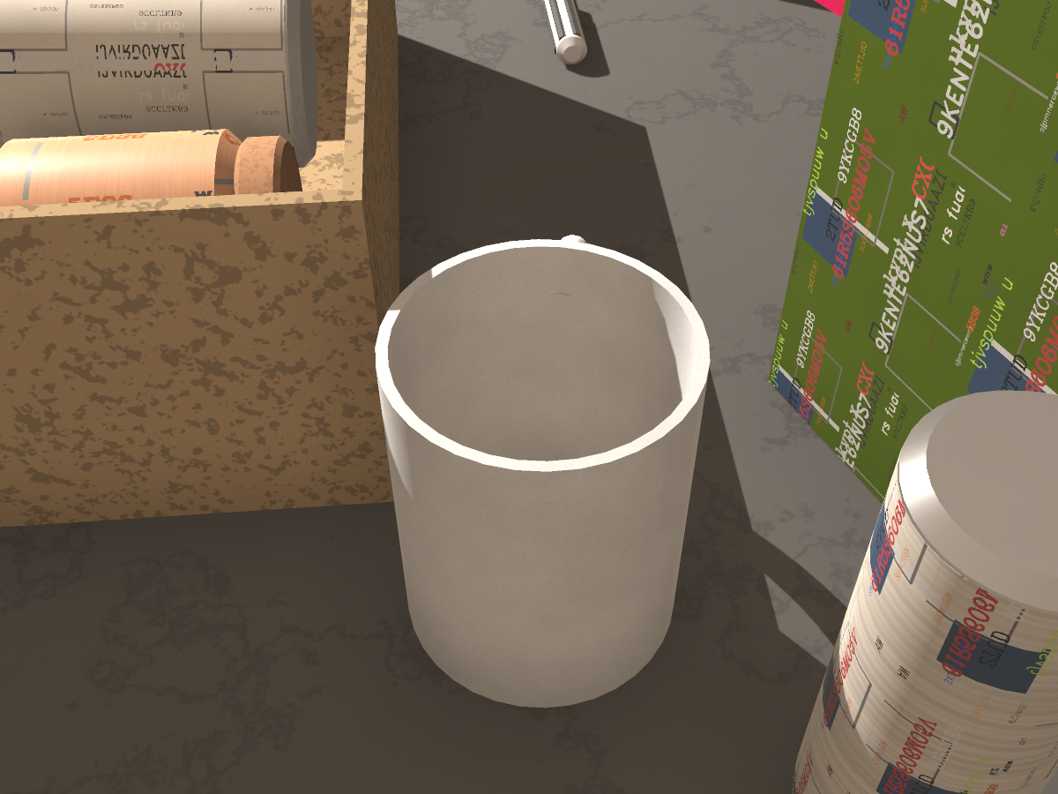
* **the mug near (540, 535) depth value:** 274 mm.
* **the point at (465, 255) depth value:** 309 mm.
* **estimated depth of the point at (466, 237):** 477 mm.
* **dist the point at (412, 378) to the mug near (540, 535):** 64 mm.
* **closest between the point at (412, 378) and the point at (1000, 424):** The point at (1000, 424).
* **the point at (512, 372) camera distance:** 344 mm.
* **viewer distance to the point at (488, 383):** 343 mm.
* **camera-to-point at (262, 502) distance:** 377 mm.
